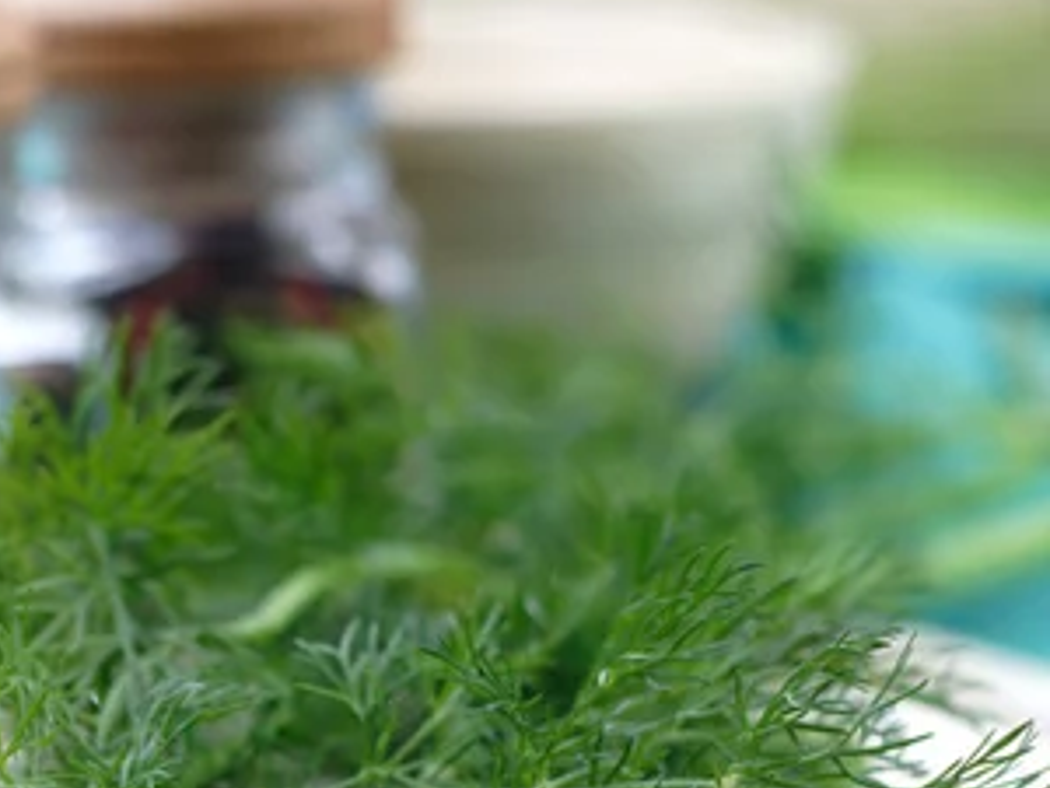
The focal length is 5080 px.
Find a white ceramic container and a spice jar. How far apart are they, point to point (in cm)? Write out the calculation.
White ceramic container: pixel (610, 152), depth ≈ 78.3 cm
Spice jar: pixel (204, 110), depth ≈ 71.6 cm
Offset in the image plane ≈ 6.1 cm
Depth offset = 78.3 - 71.6 = 6.7 cm
Straight-line distance = √(offset in the image plane² + depth offset²) = √(6.1² + 6.7²) = 9.1 cm
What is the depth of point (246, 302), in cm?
71.3
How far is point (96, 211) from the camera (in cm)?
71.6
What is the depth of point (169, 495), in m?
0.615
